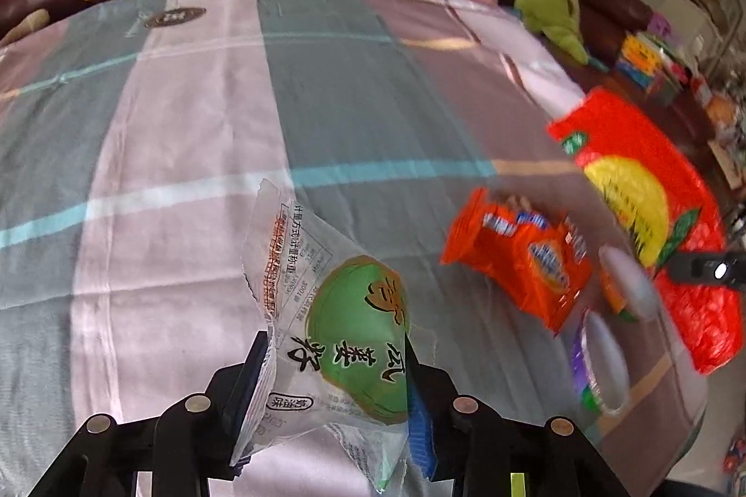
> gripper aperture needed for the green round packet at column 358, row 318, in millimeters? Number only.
27
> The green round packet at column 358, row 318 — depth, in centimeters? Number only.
9.5
